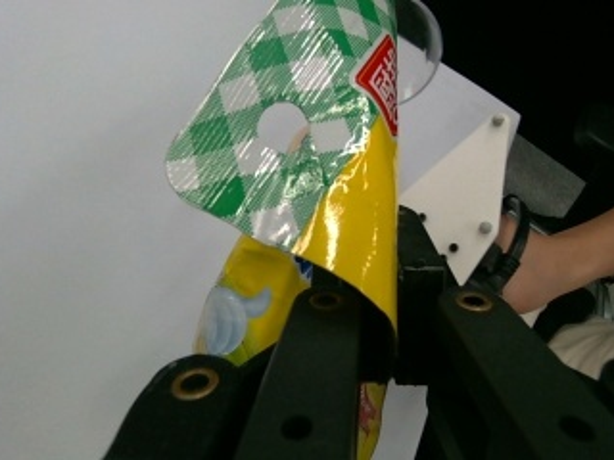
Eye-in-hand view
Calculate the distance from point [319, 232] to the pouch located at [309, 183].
about 1.0 cm
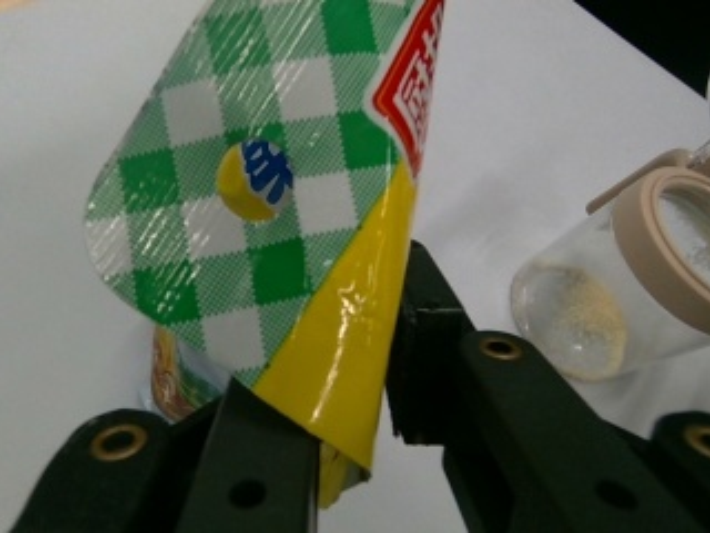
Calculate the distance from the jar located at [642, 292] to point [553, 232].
about 11.8 cm
